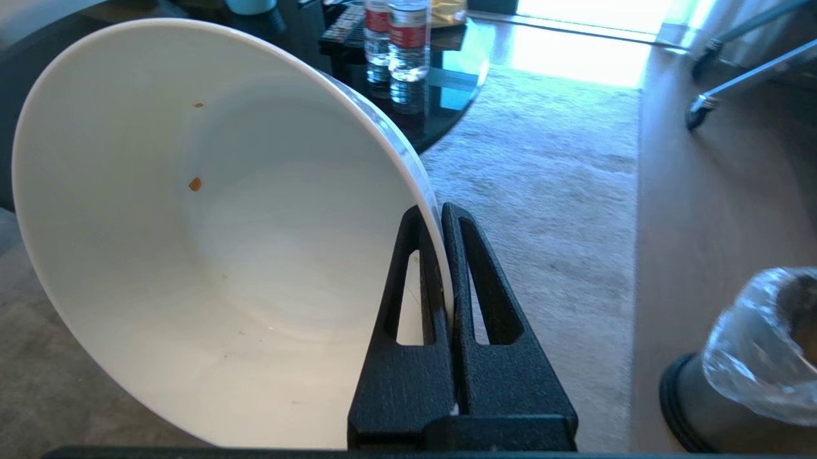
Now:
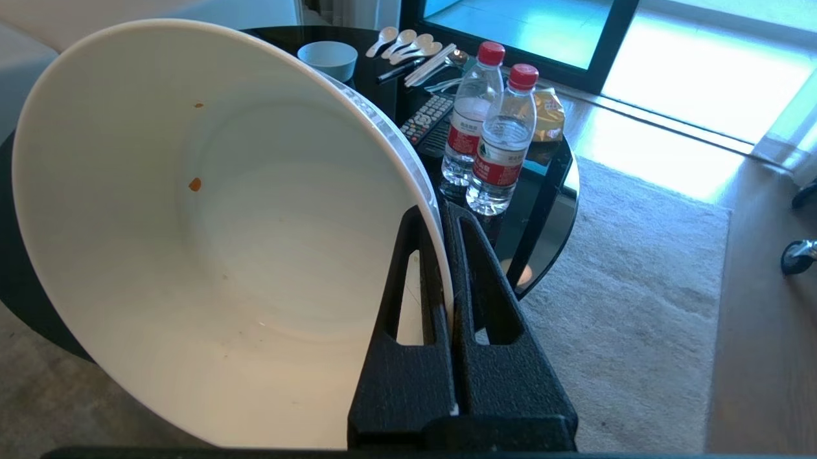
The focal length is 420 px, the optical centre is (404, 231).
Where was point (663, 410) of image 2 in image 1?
[600, 247]
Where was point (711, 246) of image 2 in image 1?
[627, 119]
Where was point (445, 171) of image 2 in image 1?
[369, 57]
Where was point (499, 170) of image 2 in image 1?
[409, 32]
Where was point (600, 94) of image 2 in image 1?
[516, 13]
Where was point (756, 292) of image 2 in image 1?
[667, 147]
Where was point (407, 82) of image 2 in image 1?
[326, 1]
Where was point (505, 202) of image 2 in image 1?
[423, 70]
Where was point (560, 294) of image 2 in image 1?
[502, 178]
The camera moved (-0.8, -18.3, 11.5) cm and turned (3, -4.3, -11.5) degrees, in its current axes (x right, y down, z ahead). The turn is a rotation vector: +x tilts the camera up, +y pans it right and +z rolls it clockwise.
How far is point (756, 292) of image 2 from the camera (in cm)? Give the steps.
Same point in image 1: (667, 147)
Lens distortion: small
With the camera's turn undone = (667, 147) rotated by (-3, 4.3, 11.5) degrees = (721, 225)
Shift in y = 225 − 292 = -67 px
Pixels from centre = 225 − 231 = -6 px
Depth = (focal length × move down − pixels from centre × move ahead) / shift = (420 × (-18.3) − (-6) × 11.5) / (-67) = (-7686 − (-69)) / (-67) = -7617 / (-67) = 113.7 cm
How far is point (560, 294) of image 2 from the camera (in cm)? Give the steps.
Same point in image 1: (502, 178)
Lens distortion: small
With the camera's turn undone = (502, 178) rotated by (-3, 4.3, 11.5) degrees = (542, 223)
Shift in y = 223 − 294 = -71 px
Pixels from centre = 223 − 231 = -8 px
Depth = (focal length × move down − pixels from centre × move ahead) / shift = (420 × (-18.3) − (-8) × 11.5) / (-71) = (-7686 − (-92)) / (-71) = -7594 / (-71) = 107.0 cm
